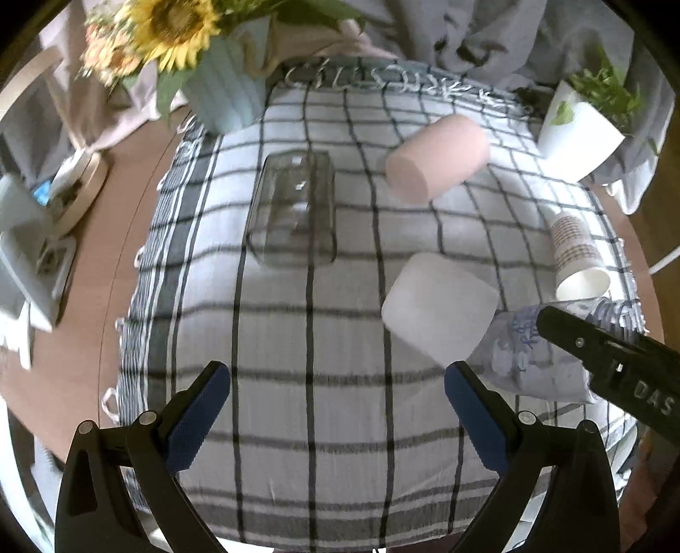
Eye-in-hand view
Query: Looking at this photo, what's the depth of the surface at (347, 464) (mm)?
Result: 163
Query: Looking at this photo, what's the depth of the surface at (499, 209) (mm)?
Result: 251
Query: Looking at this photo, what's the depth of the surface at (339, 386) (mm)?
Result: 185
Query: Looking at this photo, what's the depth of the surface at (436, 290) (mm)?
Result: 150
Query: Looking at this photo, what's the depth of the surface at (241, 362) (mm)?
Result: 190
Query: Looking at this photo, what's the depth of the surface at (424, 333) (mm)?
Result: 155
